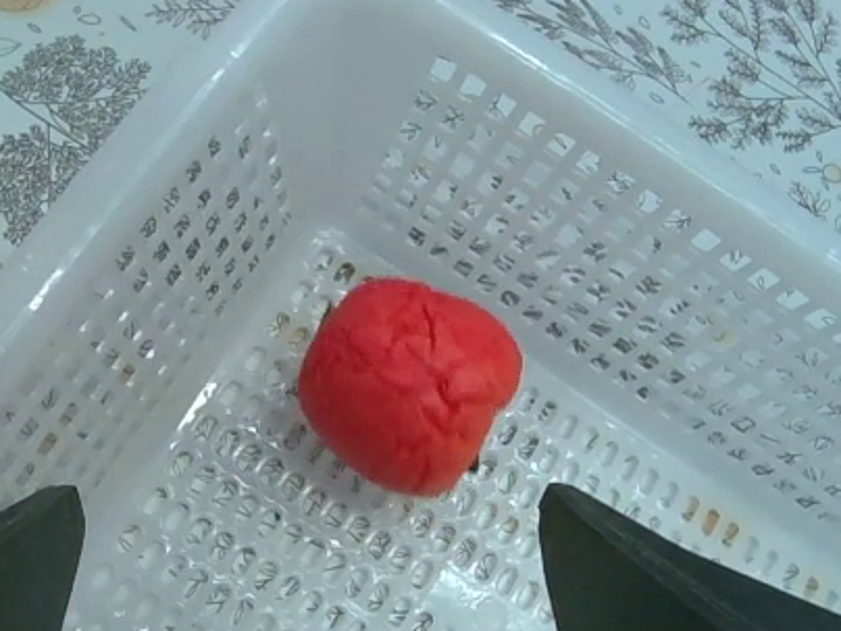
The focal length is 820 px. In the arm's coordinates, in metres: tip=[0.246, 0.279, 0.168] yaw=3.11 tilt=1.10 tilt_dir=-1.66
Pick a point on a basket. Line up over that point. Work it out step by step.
Basket: at (123, 319)
Going straight down, the gripper lands at: (266, 546)
Error right in the picture ~ -0.045 m
Error up in the picture ~ 0.060 m
Picture right, in the arm's axes = (cos(yaw), sin(yaw)) = (cos(3.11), sin(3.11)) = (-1.000, 0.032)
Picture up, in the arm's axes = (-sin(yaw), cos(yaw)) = (-0.032, -1.000)
Move = error right * picture right + error up * picture up = -0.045 * (-1.000, 0.032) + 0.060 * (-0.032, -1.000) = (0.043, -0.061) m
Target = tip + move = (0.246, 0.279) + (0.043, -0.061) = (0.289, 0.218) m
Distance to move = sqrt(0.043**2 + (-0.061)**2) = 0.075 m
Lined up before the move (within 0.02 m)? 0.075 >= 0.02, so no
